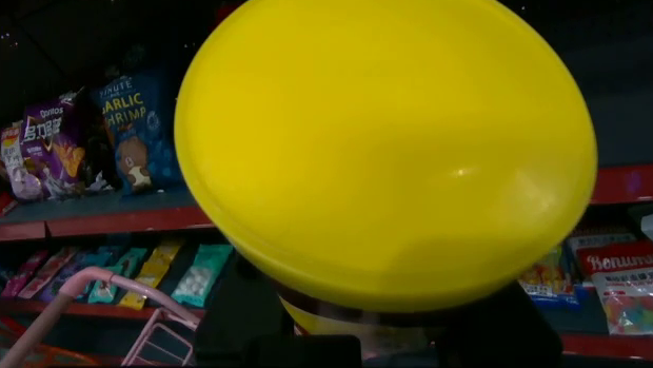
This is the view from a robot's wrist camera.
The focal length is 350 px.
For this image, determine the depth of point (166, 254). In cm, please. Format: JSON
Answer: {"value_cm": 110.9}
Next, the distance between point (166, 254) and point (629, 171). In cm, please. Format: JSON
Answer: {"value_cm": 115.3}
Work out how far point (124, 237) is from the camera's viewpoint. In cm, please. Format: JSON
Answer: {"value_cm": 122.8}
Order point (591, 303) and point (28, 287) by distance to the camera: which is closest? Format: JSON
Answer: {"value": "point (591, 303)"}
